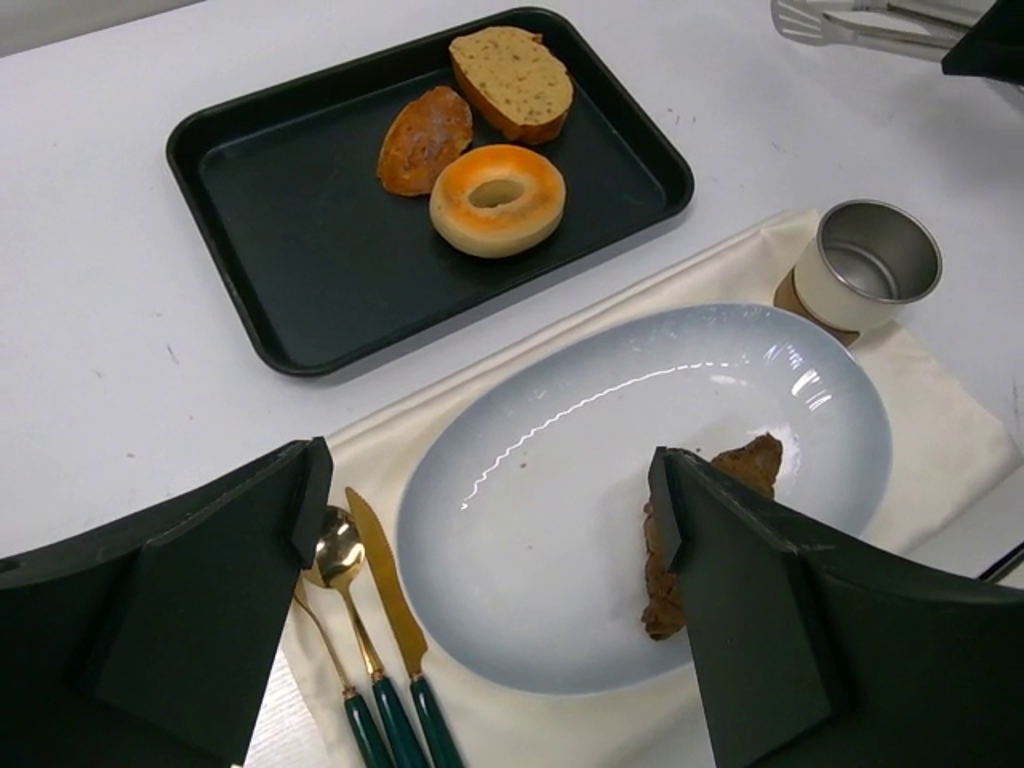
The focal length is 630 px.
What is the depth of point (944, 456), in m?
0.415
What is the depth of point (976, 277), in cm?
48.8
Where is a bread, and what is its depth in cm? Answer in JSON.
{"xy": [509, 76], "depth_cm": 49.8}
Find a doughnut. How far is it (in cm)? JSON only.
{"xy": [500, 199], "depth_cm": 44.9}
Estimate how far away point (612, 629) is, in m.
0.356
